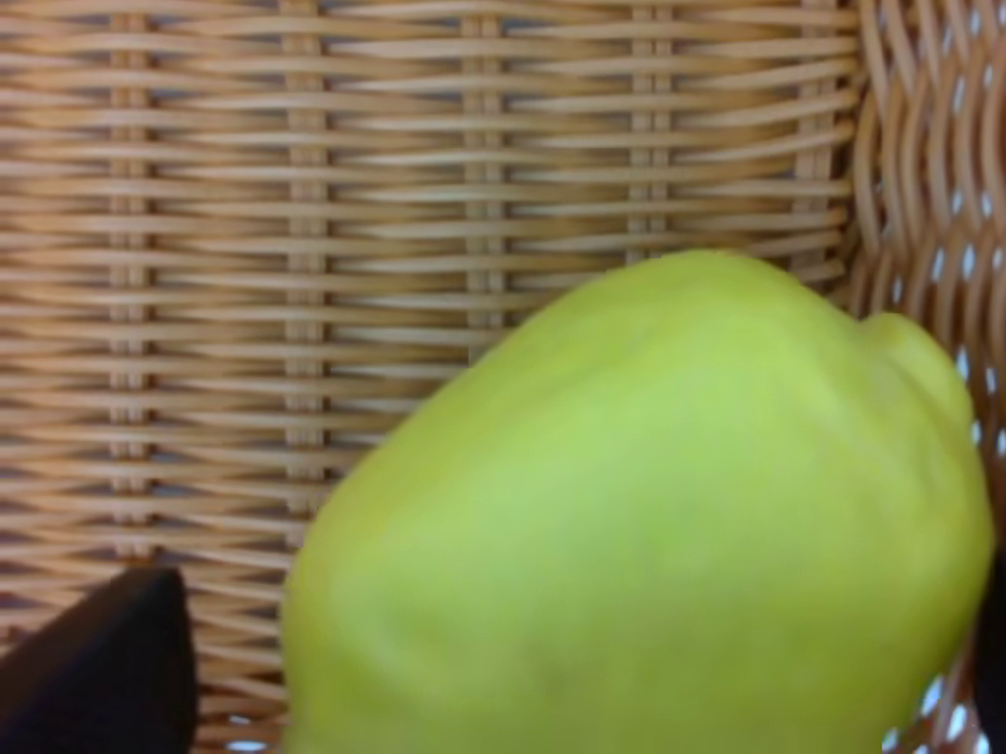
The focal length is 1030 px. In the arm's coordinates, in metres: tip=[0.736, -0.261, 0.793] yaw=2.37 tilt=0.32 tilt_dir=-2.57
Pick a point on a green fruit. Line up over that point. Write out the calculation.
Green fruit: at (686, 525)
Going straight down, the gripper lands at: (589, 614)
Offset right in the picture ≈ 0.007 m
Offset up in the picture ≈ 0.014 m
Picture right, in the arm's axes = (cos(yaw), sin(yaw)) = (cos(2.37), sin(2.37)) = (-0.717, 0.697)
Picture up, in the arm's axes = (-sin(yaw), cos(yaw)) = (-0.697, -0.717)
Move = offset right × picture right + offset up × picture up = 0.007 × (-0.717, 0.697) + 0.014 × (-0.697, -0.717) = (-0.015, -0.005) m
New position = tip + move = (0.736, -0.261) + (-0.015, -0.005) = (0.721, -0.266) m
Distance to move = √((-0.015)² + (-0.005)²) = 0.016 m
Lined up already (within 0.02 m)? 0.016 < 0.02, so yes
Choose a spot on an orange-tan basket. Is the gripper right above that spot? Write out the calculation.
Orange-tan basket: at (307, 159)
Going straight down, the gripper lands at: (589, 614)
Offset right in the picture ≈ -0.037 m
Offset up in the picture ≈ 0.055 m
Picture right, in the arm's axes = (cos(yaw), sin(yaw)) = (cos(2.37), sin(2.37)) = (-0.717, 0.697)
Picture up, in the arm's axes = (-sin(yaw), cos(yaw)) = (-0.697, -0.717)
Move = offset right × picture right + offset up × picture up = -0.037 × (-0.717, 0.697) + 0.055 × (-0.697, -0.717) = (-0.012, -0.065) m
New position = tip + move = (0.736, -0.261) + (-0.012, -0.065) = (0.724, -0.326) m
Distance to move = √((-0.012)² + (-0.065)²) = 0.066 m
Lined up (within 0.02 m)? 0.066 ≥ 0.02, so no
